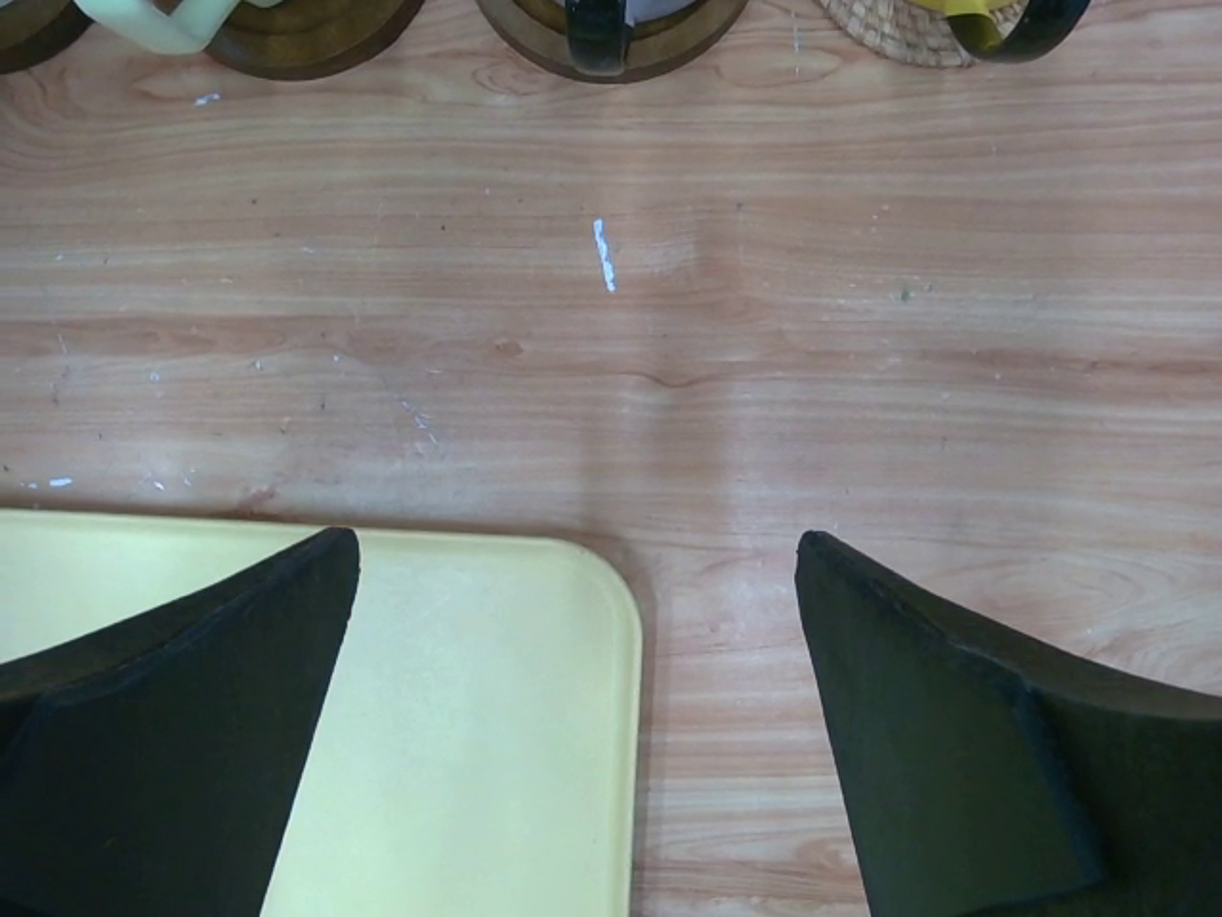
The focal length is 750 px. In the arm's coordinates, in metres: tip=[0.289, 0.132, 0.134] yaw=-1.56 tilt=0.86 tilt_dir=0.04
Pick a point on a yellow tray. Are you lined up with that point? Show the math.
Yellow tray: pixel (464, 791)
Spot straight below the gripper: (599, 505)
Gap right in the image ≈ -0.049 m
Gap up in the image ≈ -0.105 m
Image right, in the arm's axes = (cos(yaw), sin(yaw)) = (cos(-1.56), sin(-1.56)) = (0.011, -1.000)
Image up, in the arm's axes = (-sin(yaw), cos(yaw)) = (1.000, 0.011)
Move = gap right · image right + gap up · image up = -0.049 · (0.011, -1.000) + (-0.105) · (1.000, 0.011) = (-0.106, 0.048) m
Goal = tip + move = (0.289, 0.132) + (-0.106, 0.048) = (0.183, 0.180) m
Distance to move = √((-0.106)² + 0.048²) = 0.116 m
Lined up (within 0.02 m)? 0.116 ≥ 0.02, so no
